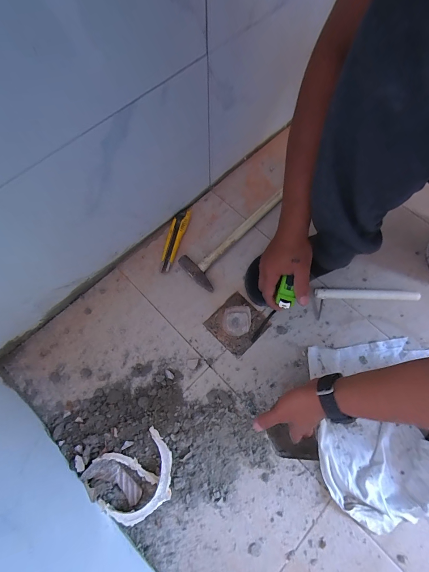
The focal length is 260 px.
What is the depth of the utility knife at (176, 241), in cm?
59.3
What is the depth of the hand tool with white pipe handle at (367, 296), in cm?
55.1
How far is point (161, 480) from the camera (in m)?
0.427
